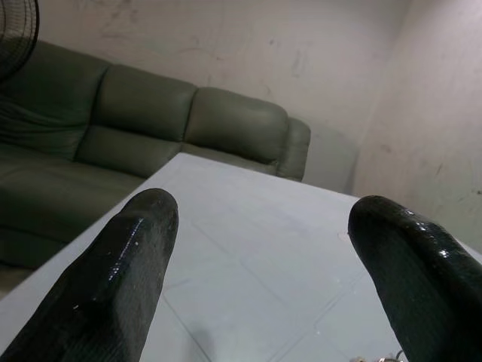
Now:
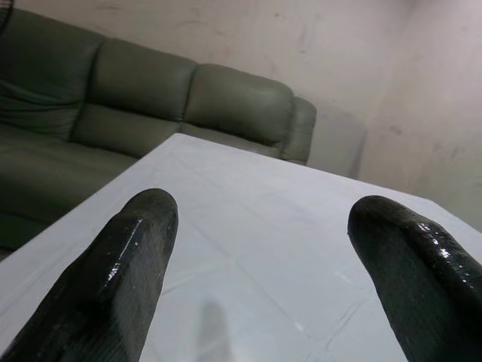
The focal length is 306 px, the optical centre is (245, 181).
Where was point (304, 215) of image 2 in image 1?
[298, 225]
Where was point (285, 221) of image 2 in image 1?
[281, 230]
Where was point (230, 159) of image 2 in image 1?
[230, 176]
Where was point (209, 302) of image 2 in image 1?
[219, 290]
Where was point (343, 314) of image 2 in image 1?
[330, 303]
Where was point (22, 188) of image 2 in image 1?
[31, 205]
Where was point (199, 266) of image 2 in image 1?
[209, 264]
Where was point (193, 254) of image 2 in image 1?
[203, 254]
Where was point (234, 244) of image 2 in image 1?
[237, 248]
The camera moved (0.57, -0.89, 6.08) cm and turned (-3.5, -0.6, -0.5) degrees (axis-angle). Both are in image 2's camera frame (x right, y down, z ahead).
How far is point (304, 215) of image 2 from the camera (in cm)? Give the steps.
In image 1: (298, 225)
Lens distortion: small
With the camera's turn undone = (298, 225) rotated by (3.5, 0.6, 0.5) degrees = (301, 207)
Disparity in y = 207 - 215 = -8 px, too small to triangulate
Depth ≈ 50.3 cm
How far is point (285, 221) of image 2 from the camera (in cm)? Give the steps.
In image 1: (281, 230)
Lens distortion: small
With the camera's turn undone = (281, 230) rotated by (3.5, 0.6, 0.5) degrees = (284, 211)
Disparity in y = 211 - 221 = -10 px
Pixels from centre = 211 - 181 = 30 px
Depth = (focal length * move down - pixels from centre * move ahead) / disparity = (306 * (-0.89) - 30 * 6.08) / (-10) = (-272.34 - 182.4) / (-10) = -454.74 / (-10) = 45.5 cm
